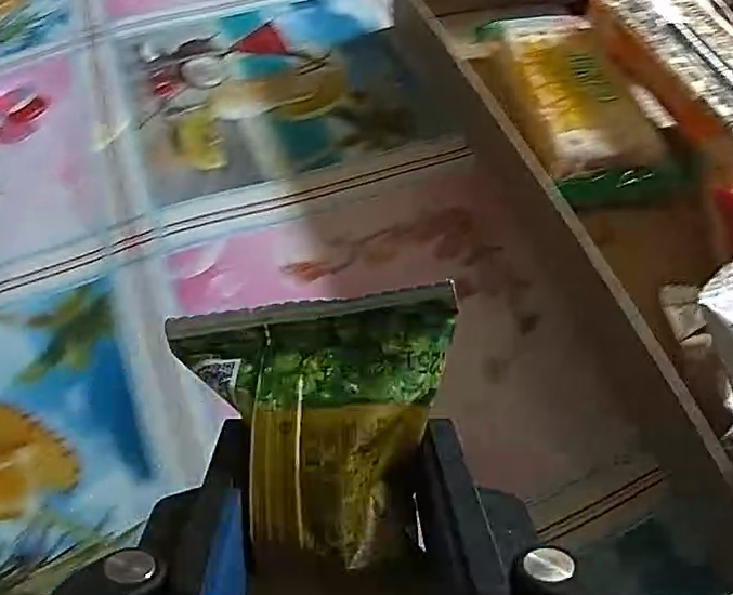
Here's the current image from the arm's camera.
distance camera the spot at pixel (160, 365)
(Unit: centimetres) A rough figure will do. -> 20 centimetres.
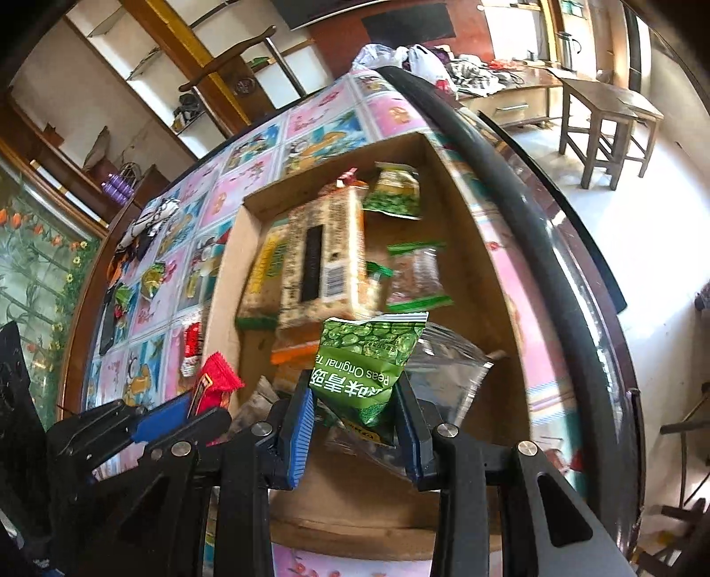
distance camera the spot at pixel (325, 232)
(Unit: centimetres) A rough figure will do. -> 18 centimetres.
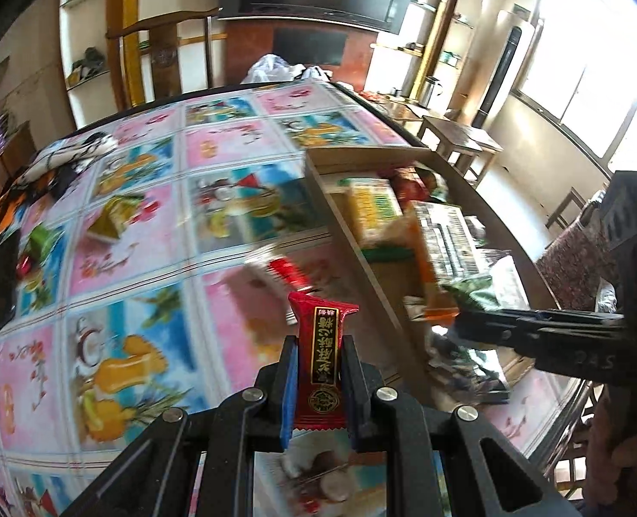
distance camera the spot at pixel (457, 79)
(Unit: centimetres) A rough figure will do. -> 181 centimetres.
